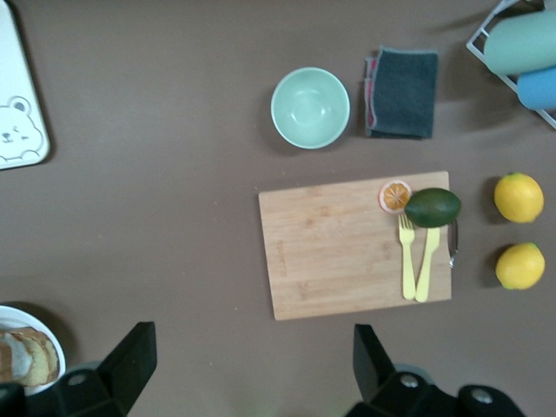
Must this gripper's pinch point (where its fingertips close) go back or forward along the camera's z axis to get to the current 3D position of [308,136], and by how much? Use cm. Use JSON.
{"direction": "forward", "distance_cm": 38.8}

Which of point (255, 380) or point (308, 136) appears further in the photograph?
point (255, 380)

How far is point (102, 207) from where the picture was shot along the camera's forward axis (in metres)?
0.591

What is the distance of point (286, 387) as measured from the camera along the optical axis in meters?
0.660

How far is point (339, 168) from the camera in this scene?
58.6 cm

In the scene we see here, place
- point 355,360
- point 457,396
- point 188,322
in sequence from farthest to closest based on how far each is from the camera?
point 188,322 → point 355,360 → point 457,396

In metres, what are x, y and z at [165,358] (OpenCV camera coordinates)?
(-0.222, 0.286, 0.645)

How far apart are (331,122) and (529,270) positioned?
1.377 ft

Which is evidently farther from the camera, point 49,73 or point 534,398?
point 534,398

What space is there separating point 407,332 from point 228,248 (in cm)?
37.6

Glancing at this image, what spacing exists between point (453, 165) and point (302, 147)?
10.87 inches

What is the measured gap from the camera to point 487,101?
57.0 cm

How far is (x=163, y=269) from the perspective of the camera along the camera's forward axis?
24.14 inches

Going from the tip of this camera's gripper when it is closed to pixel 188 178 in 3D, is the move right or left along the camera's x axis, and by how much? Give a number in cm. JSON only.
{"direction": "left", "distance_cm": 14.9}

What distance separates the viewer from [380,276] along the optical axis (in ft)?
1.995

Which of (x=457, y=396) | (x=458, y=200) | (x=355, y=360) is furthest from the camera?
(x=458, y=200)

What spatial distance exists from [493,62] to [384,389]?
1.837ft

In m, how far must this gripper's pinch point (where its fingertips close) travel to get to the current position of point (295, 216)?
0.426

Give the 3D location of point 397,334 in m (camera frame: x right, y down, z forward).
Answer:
(0.225, 0.240, 0.643)

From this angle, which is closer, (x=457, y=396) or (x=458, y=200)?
(x=457, y=396)

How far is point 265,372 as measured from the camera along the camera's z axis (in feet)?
2.143

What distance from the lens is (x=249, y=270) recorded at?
0.616 meters

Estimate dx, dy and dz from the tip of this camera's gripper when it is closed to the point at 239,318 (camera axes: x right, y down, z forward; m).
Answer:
(-0.066, 0.144, 0.468)

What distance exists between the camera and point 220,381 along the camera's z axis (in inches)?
25.81

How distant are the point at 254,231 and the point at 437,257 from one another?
1.092 feet

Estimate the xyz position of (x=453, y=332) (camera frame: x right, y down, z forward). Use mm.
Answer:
(334, 236, 644)

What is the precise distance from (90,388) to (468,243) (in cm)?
65.3
